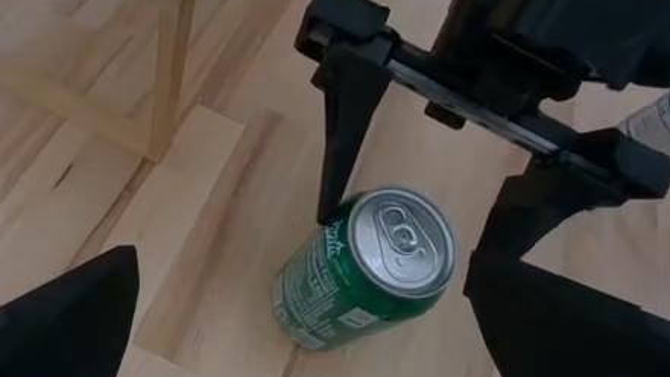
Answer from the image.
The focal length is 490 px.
| lateral correction for the can lid at pixel column 400, row 231 | right |
